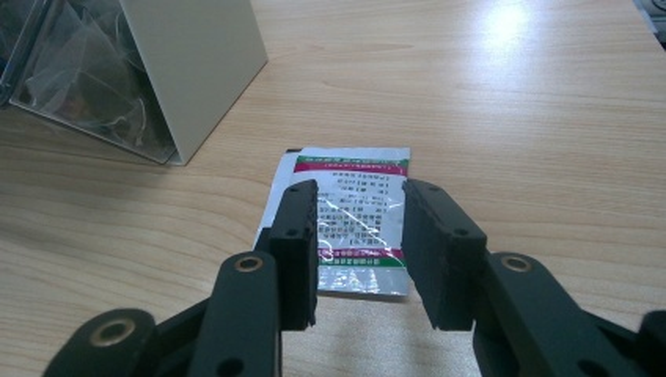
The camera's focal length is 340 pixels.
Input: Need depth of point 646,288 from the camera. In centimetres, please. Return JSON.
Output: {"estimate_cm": 12.4}
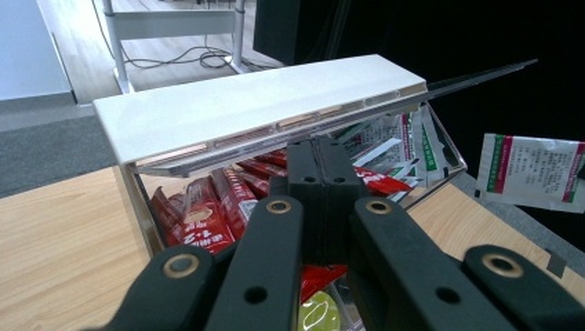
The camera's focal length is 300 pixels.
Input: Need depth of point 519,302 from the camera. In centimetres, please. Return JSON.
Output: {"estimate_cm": 5.0}
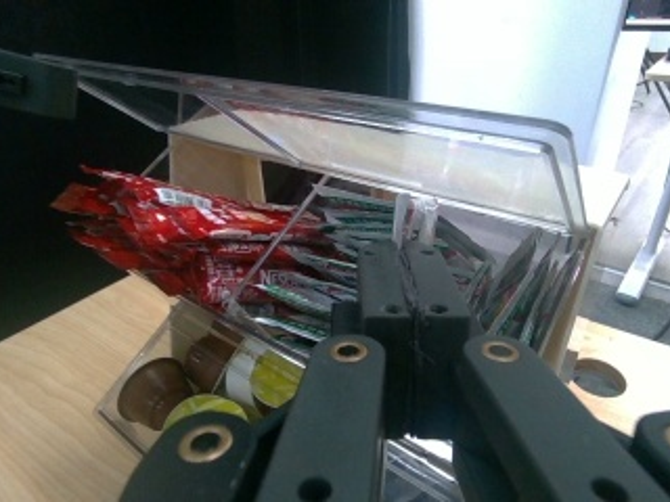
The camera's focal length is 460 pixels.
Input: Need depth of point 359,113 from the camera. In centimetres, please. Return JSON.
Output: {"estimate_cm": 12.8}
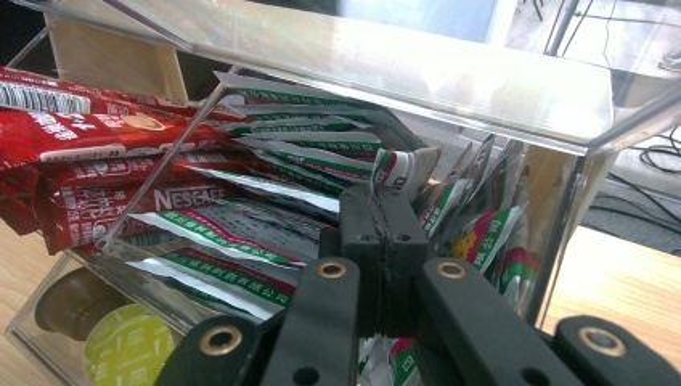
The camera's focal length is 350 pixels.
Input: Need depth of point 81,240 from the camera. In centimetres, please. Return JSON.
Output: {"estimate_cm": 11.6}
